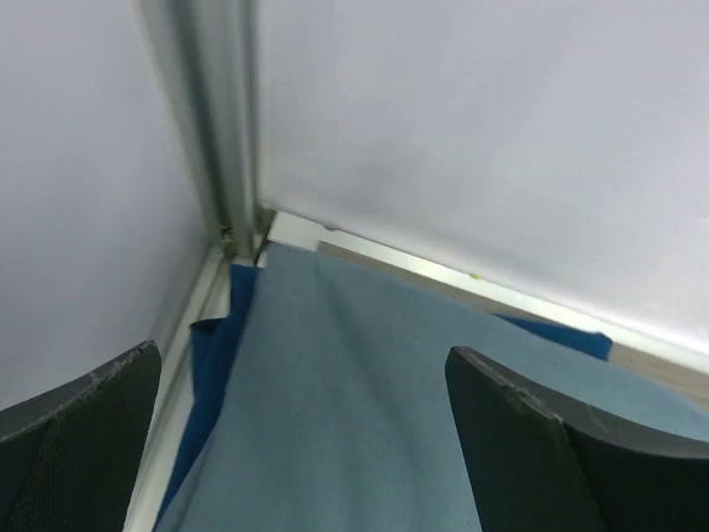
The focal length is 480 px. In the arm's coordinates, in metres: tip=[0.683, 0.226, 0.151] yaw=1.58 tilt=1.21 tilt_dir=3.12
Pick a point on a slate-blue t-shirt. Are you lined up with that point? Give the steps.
Slate-blue t-shirt: pixel (342, 427)
Spot straight below the gripper: (295, 391)
Error right in the image ≈ 0.022 m
Error up in the image ≈ -0.017 m
Image right, in the arm's axes = (cos(yaw), sin(yaw)) = (cos(1.58), sin(1.58)) = (-0.009, 1.000)
Image up, in the arm's axes = (-sin(yaw), cos(yaw)) = (-1.000, -0.009)
Move = error right · image right + error up · image up = 0.022 · (-0.009, 1.000) + (-0.017) · (-1.000, -0.009) = (0.017, 0.022) m
Goal = tip + move = (0.683, 0.226) + (0.017, 0.022) = (0.700, 0.248) m
Distance to move = √(0.017² + 0.022²) = 0.028 m
Lined up (within 0.02 m)? 0.028 ≥ 0.02, so no
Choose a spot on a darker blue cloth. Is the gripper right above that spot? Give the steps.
Darker blue cloth: pixel (210, 367)
Spot straight below the gripper: (295, 391)
Error right in the image ≈ -0.042 m
Error up in the image ≈ 0.011 m
Image right, in the arm's axes = (cos(yaw), sin(yaw)) = (cos(1.58), sin(1.58)) = (-0.009, 1.000)
Image up, in the arm's axes = (-sin(yaw), cos(yaw)) = (-1.000, -0.009)
Move = error right · image right + error up · image up = -0.042 · (-0.009, 1.000) + 0.011 · (-1.000, -0.009) = (-0.011, -0.042) m
Goal = tip + move = (0.683, 0.226) + (-0.011, -0.042) = (0.672, 0.184) m
Distance to move = √((-0.011)² + (-0.042)²) = 0.043 m
Lined up (within 0.02 m)? 0.043 ≥ 0.02, so no
